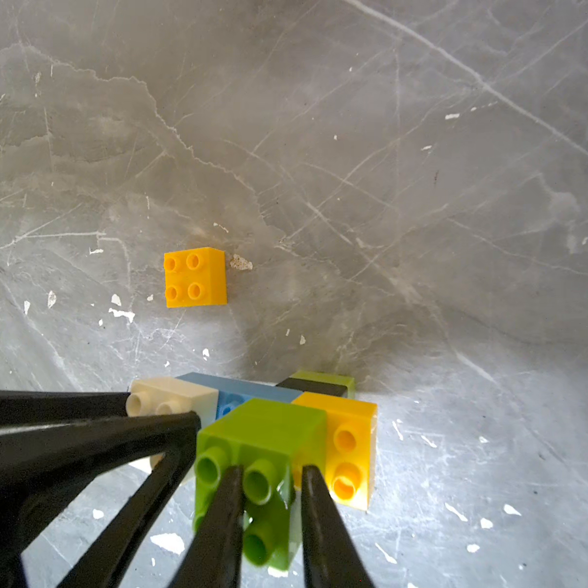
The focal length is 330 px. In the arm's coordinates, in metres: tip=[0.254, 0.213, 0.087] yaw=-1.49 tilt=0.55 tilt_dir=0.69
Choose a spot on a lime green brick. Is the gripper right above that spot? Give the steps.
Lime green brick: at (343, 380)
Spot straight below the gripper: (271, 482)
Offset right in the image ≈ 0.011 m
Offset up in the image ≈ 0.010 m
Image right, in the arm's axes = (cos(yaw), sin(yaw)) = (cos(-1.49), sin(-1.49)) = (0.081, -0.997)
Image up, in the arm's axes = (-sin(yaw), cos(yaw)) = (0.997, 0.081)
Move = offset right × image right + offset up × image up = 0.011 × (0.081, -0.997) + 0.010 × (0.997, 0.081) = (0.011, -0.010) m
New position = tip + move = (0.254, 0.213) + (0.011, -0.010) = (0.265, 0.203) m
Length of the move = √(0.011² + (-0.010)²) = 0.015 m
Lined up (within 0.02 m)? 0.015 < 0.02, so yes
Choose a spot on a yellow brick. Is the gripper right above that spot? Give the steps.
Yellow brick: at (196, 278)
Spot straight below the gripper: (271, 482)
Offset right in the image ≈ -0.068 m
Offset up in the image ≈ 0.057 m
Image right, in the arm's axes = (cos(yaw), sin(yaw)) = (cos(-1.49), sin(-1.49)) = (0.081, -0.997)
Image up, in the arm's axes = (-sin(yaw), cos(yaw)) = (0.997, 0.081)
Move = offset right × image right + offset up × image up = -0.068 × (0.081, -0.997) + 0.057 × (0.997, 0.081) = (0.051, 0.072) m
New position = tip + move = (0.254, 0.213) + (0.051, 0.072) = (0.305, 0.285) m
Length of the move = √(0.051² + 0.072²) = 0.088 m
Lined up (within 0.02 m)? 0.088 ≥ 0.02, so no
